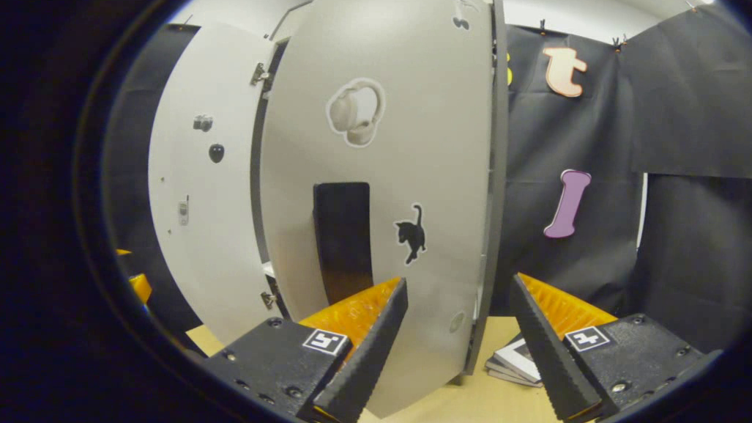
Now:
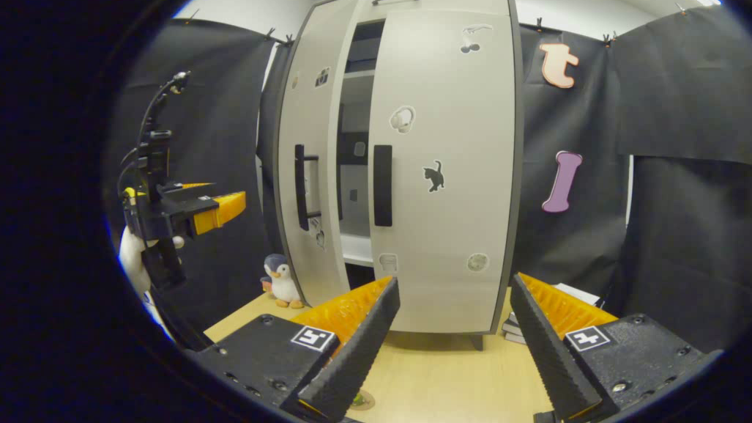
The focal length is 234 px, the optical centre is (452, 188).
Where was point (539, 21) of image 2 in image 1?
[542, 23]
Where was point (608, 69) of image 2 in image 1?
[620, 76]
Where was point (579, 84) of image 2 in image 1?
[588, 93]
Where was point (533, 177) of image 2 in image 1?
[535, 199]
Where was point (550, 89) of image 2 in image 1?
[555, 99]
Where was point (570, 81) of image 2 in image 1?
[577, 90]
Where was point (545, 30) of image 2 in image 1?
[548, 33]
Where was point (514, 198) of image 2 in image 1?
[493, 240]
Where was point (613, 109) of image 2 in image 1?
[625, 121]
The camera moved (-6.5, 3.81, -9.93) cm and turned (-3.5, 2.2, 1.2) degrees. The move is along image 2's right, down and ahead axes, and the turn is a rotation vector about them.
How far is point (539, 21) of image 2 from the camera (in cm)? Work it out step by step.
In image 1: (542, 23)
Lens distortion: too large to triangulate
Depth by eye ≈ 81.5 cm
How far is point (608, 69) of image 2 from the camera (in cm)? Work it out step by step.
In image 1: (620, 76)
Lens distortion: too large to triangulate
Depth by eye ≈ 82.4 cm
